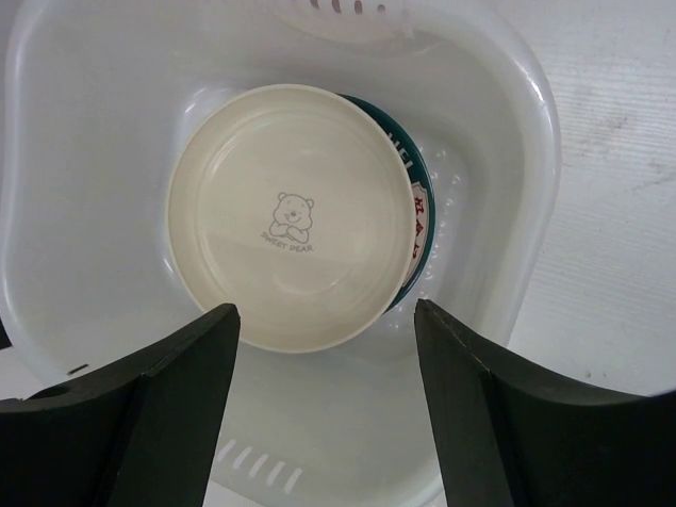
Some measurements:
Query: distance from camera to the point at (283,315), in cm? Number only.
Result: 33.0
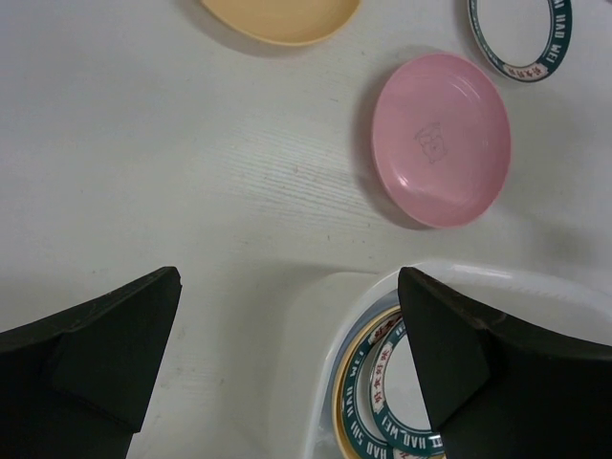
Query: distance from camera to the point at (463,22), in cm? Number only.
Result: 45.5
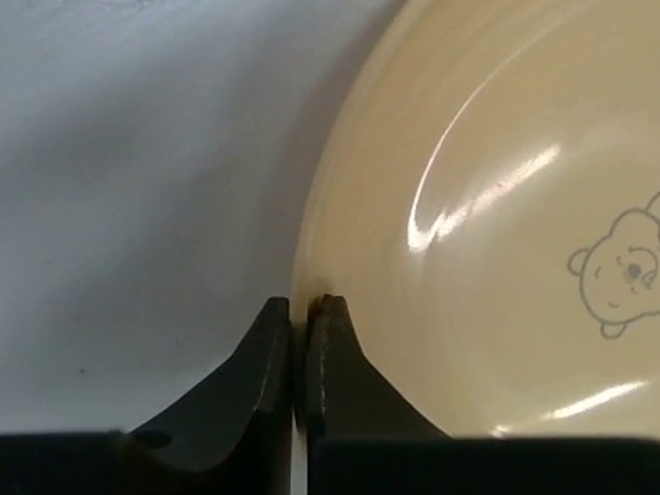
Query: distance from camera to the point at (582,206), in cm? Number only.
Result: 15.8
